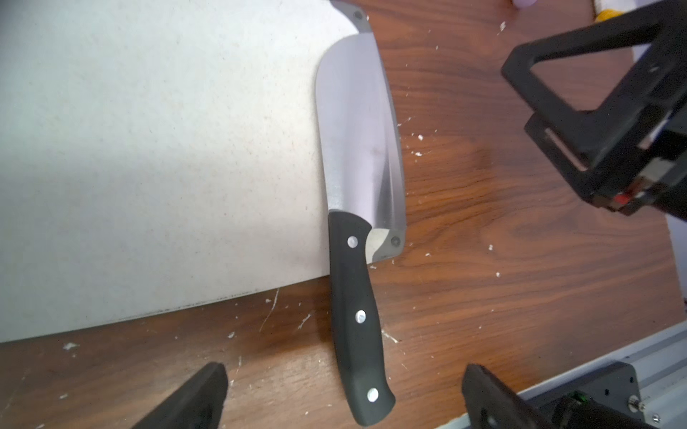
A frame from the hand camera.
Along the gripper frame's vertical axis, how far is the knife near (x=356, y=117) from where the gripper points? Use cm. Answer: up: 7.5
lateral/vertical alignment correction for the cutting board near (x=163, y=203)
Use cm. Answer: left: 11.6, then up: 3.2
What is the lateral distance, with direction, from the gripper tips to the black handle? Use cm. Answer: right: 0.8
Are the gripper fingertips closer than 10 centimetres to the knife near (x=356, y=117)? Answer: No.
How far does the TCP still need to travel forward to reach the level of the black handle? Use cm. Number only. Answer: 5.1
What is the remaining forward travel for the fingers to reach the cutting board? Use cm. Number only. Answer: 8.3
